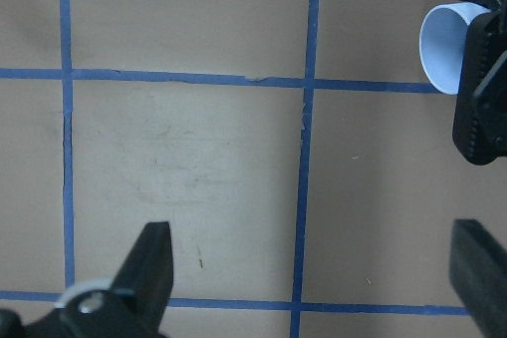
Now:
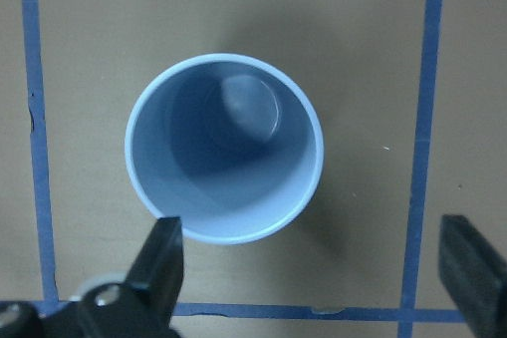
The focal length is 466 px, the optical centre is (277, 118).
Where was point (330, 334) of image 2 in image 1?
[256, 96]
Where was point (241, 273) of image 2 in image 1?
[197, 50]
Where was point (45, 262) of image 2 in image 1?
[64, 40]
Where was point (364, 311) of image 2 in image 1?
[279, 79]
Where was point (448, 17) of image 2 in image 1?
out of view
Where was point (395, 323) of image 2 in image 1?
[301, 89]
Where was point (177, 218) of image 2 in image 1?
on the gripper
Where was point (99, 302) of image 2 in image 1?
on the gripper
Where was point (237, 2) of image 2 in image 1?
out of view
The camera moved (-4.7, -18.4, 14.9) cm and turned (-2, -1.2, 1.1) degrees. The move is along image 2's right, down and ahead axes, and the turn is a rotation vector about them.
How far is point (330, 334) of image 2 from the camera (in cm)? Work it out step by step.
Match in image 1: (256, 96)
Lens distortion: small
With the camera's turn undone = (256, 96) rotated by (2, 1.2, -1.1) degrees = (265, 80)
Disparity in y = 80 − 334 = -254 px
Pixels from centre = 80 − 118 = -38 px
Depth = (focal length × move down − pixels from centre × move ahead) / disparity = (466 × (-18.4) − (-38) × 14.9) / (-254) = (-8574.4 − (-566.2)) / (-254) = -8008.2 / (-254) = 31.5 cm
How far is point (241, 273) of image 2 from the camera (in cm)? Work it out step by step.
Match in image 1: (197, 50)
Lens distortion: small
With the camera's turn undone = (197, 50) rotated by (2, 1.2, -1.1) degrees = (205, 35)
Disparity in y = 35 − 273 = -238 px
Pixels from centre = 35 − 118 = -83 px
Depth = (focal length × move down − pixels from centre × move ahead) / disparity = (466 × (-18.4) − (-83) × 14.9) / (-238) = (-8574.4 − (-1236.7)) / (-238) = -7337.7 / (-238) = 30.8 cm
